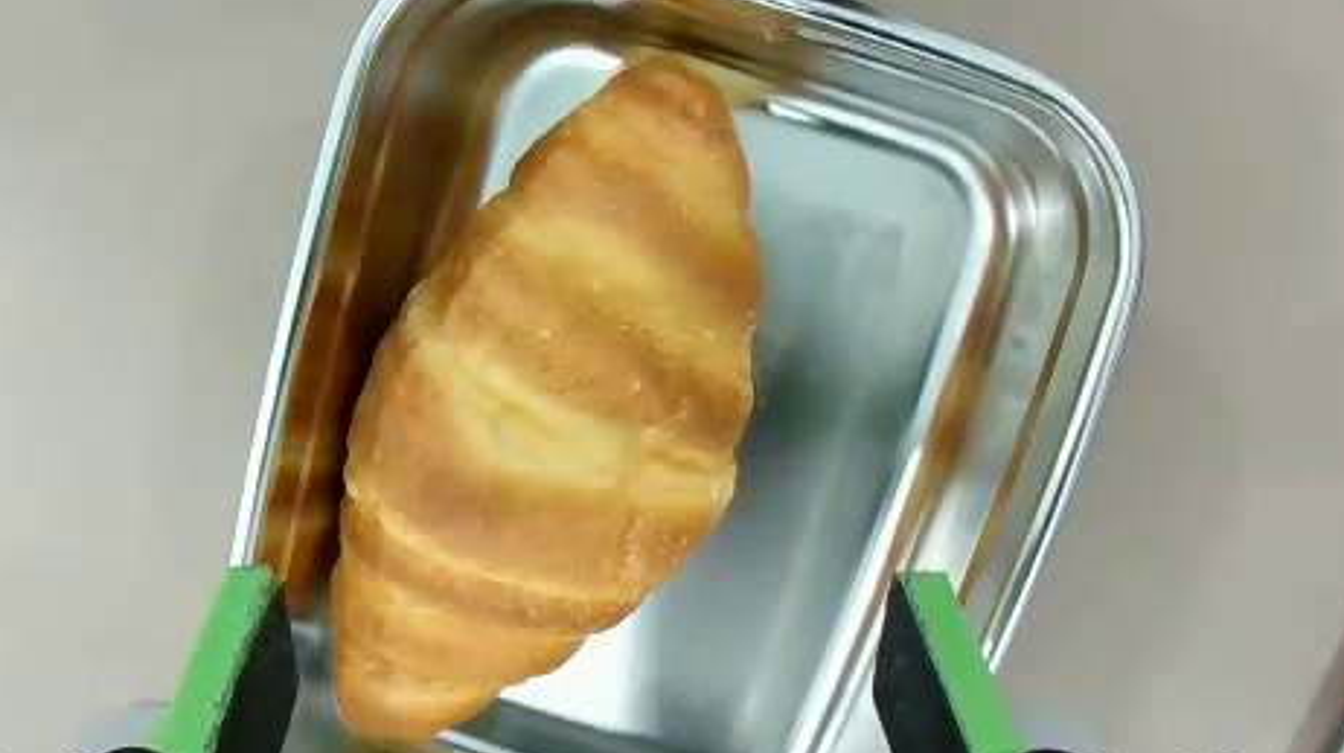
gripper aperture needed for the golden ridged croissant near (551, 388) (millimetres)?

65

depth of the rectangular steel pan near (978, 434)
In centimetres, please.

18.5

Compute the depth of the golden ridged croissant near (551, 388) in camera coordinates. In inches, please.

6.6

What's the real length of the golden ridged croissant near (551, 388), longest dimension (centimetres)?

12.1

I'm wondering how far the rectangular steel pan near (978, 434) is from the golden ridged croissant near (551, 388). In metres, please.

0.080

